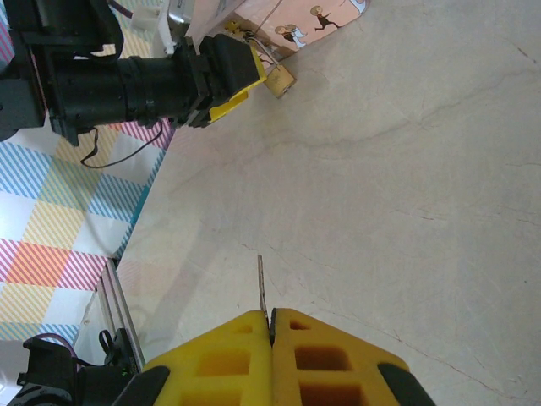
In terms of distance to the camera, which is greater: point <60, 288> or point <264, 196>?
Answer:
Point <60, 288>.
the depth at point <269, 105>? Report lengths in cm.
Answer:
~40.1 cm.
how far away is point <95, 242> from the camera in this shot
Report lengths in cm.
Answer:
~69.0 cm.
Is point <317, 368> less than 4 cm from the camera?
Answer:
Nope.
